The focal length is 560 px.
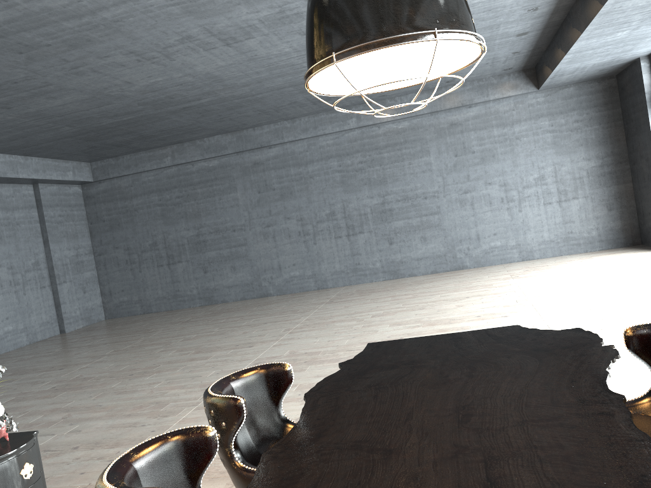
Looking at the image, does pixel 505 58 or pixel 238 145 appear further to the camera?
pixel 238 145

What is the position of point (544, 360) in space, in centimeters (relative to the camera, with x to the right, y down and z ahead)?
(98, 55, 253)

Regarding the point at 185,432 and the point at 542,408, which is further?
the point at 542,408

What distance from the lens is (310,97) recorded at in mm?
11941

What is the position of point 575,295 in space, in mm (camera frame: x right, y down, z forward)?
(3694, 849, 8326)

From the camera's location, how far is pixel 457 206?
13444 mm

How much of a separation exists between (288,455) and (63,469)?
3.69 m

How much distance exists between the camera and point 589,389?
209 centimetres

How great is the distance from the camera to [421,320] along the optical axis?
8.41 m

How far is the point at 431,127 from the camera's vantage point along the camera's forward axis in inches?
530

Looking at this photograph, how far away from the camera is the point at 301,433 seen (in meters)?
2.15

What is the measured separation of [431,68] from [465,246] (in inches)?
462

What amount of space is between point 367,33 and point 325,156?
1249 centimetres

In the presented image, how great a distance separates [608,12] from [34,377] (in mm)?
10067

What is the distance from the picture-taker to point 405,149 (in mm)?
13626

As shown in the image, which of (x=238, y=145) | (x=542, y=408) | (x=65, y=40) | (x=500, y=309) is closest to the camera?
(x=542, y=408)

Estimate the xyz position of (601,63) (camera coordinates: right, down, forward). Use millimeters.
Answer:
(5349, -3379, 10916)

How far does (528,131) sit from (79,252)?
11.8 metres

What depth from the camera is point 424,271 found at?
45.0 ft

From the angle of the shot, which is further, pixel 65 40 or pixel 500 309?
pixel 500 309

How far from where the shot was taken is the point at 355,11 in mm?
1677

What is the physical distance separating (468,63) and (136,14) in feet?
17.6

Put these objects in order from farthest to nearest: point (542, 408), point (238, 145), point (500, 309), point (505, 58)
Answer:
1. point (238, 145)
2. point (505, 58)
3. point (500, 309)
4. point (542, 408)
